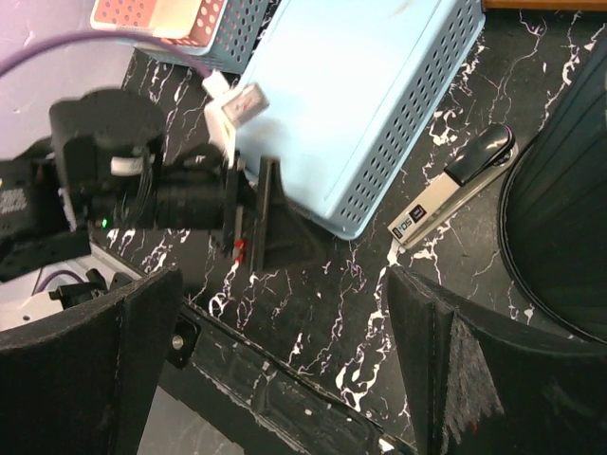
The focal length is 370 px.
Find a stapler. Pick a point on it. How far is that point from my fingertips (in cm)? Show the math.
Where the fingertips would meet: pixel (283, 273), depth ≈ 14.9 cm
Stapler: pixel (491, 152), depth ≈ 33.0 cm
Ahead = object depth − fingertip depth = 33.0 − 14.9 = 18.1 cm
Right of the fingertips ≈ 17.5 cm
Down from the fingertips ≈ -8.7 cm
Straight-line distance = √(ahead² + right² + down²) = √(18.1² + 17.5² + (-8.7)²) = 26.6 cm
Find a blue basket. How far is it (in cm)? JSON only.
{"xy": [355, 75], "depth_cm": 37.1}
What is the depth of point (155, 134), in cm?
25.1
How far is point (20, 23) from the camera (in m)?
0.551
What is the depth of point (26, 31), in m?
0.560
